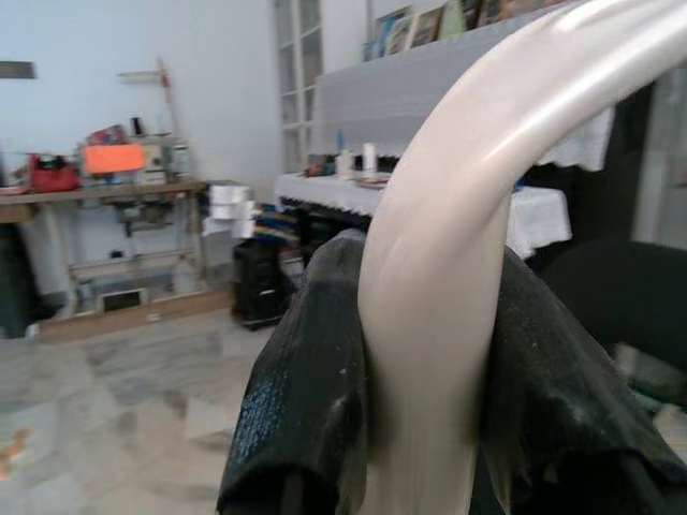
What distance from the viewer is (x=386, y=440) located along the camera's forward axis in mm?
70

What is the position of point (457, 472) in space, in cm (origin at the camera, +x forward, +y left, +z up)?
(7.5, -2.0, -3.8)

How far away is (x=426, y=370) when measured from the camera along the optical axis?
63mm

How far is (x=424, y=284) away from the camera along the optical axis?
0.193ft

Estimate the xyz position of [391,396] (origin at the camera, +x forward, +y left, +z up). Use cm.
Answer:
(6.5, -0.7, -2.2)

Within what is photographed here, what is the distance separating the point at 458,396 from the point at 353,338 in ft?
0.067

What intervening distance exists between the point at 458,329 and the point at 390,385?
13 mm

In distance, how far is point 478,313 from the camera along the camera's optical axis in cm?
6.1

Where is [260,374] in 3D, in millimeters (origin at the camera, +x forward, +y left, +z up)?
(61, 11, -17)

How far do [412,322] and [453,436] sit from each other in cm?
2.5

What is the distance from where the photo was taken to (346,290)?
0.070 metres

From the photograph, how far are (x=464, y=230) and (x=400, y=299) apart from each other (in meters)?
0.013

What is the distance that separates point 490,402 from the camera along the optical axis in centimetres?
6.7

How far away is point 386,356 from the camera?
0.204 feet

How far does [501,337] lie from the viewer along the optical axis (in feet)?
0.210

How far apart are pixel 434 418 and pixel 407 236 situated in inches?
1.21

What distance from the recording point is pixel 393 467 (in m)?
0.072
